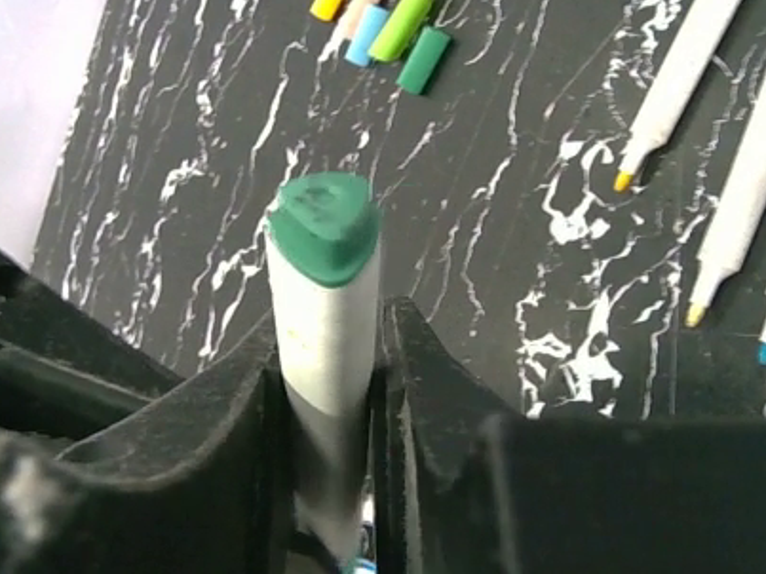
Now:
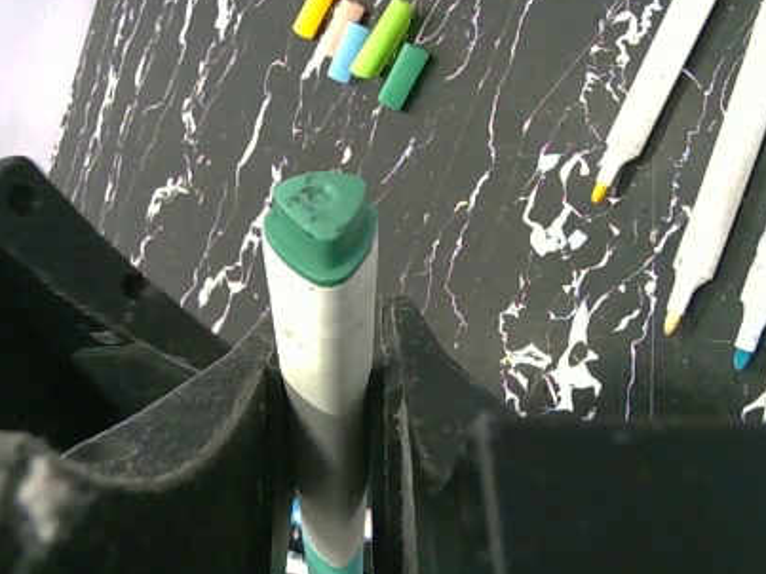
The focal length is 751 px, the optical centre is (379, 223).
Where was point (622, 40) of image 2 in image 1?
[649, 26]
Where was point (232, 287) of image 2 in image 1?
[247, 271]
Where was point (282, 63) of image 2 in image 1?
[299, 45]
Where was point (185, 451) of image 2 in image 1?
on the gripper
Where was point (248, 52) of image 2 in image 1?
[264, 34]
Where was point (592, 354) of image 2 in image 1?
[612, 345]
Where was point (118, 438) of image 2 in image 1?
on the gripper
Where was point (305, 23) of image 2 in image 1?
[323, 5]
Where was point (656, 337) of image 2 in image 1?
[679, 329]
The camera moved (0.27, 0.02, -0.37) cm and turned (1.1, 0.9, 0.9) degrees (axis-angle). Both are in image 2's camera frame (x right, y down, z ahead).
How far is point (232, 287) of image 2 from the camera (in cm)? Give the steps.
Match in image 1: (247, 271)
Lens distortion: small
Corrected for the turn = (247, 271) rotated by (-1.1, -0.9, -0.9) degrees = (235, 288)
Shift in x = 235 - 232 = 3 px, too small to triangulate
Depth ≈ 44.4 cm
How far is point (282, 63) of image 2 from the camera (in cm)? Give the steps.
Match in image 1: (299, 45)
Lens distortion: small
Corrected for the turn = (299, 45) rotated by (-1.1, -0.9, -0.9) degrees = (285, 61)
Shift in x = 285 - 282 = 3 px, too small to triangulate
Depth ≈ 44.1 cm
